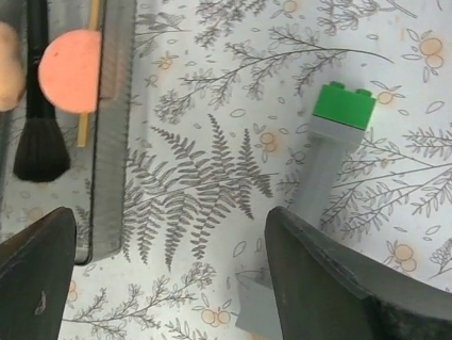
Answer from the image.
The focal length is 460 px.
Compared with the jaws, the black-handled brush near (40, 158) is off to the left.
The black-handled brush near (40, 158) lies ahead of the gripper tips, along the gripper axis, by 9.9 centimeters.
